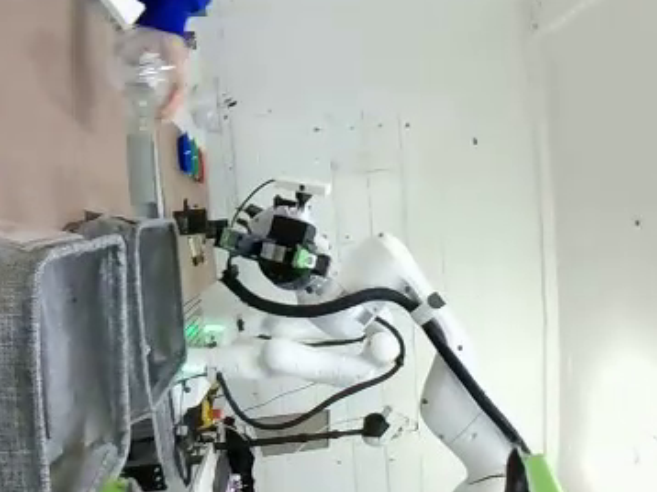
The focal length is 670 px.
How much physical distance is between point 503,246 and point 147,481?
2.469 meters

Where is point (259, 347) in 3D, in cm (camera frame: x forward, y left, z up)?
(216.2, 22.6, -33.4)

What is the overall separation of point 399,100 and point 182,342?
290.6 cm

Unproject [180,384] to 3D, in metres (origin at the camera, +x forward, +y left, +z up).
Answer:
(2.055, 0.472, -0.439)

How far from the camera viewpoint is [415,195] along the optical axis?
3705 millimetres

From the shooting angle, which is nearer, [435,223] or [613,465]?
[613,465]

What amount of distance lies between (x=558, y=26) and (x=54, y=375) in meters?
3.342

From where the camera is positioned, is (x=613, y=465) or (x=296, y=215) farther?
(x=613, y=465)

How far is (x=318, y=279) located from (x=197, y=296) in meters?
1.721

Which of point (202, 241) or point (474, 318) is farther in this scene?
point (474, 318)

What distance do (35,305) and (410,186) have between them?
11.267 ft

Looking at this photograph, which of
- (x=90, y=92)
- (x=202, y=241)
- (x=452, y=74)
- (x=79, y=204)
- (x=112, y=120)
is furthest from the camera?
(x=452, y=74)

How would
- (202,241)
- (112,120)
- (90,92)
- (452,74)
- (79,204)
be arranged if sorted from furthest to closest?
(452,74) → (202,241) → (112,120) → (90,92) → (79,204)

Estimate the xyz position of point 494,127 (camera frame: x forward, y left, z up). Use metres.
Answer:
(3.683, -0.944, 0.682)

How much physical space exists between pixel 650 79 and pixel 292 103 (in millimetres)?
1919

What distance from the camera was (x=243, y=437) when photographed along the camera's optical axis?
2.718m

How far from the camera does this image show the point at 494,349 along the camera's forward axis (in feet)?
12.338

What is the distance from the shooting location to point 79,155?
0.807 meters

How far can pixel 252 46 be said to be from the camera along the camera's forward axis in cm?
362.0

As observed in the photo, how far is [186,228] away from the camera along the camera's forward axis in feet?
7.035

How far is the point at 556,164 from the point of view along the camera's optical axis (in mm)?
3554

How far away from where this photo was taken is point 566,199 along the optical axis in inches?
137.04

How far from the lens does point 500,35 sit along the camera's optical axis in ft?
11.952
